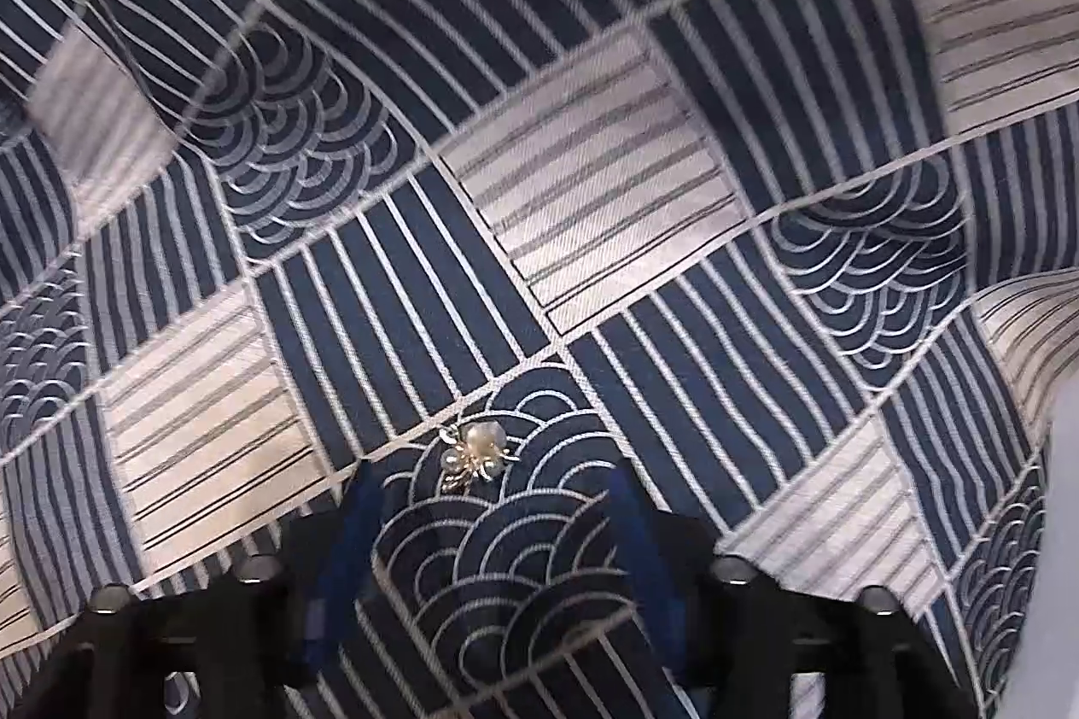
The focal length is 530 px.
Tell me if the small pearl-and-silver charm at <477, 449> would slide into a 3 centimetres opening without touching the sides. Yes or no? Yes
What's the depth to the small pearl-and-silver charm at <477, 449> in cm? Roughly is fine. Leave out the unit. 14
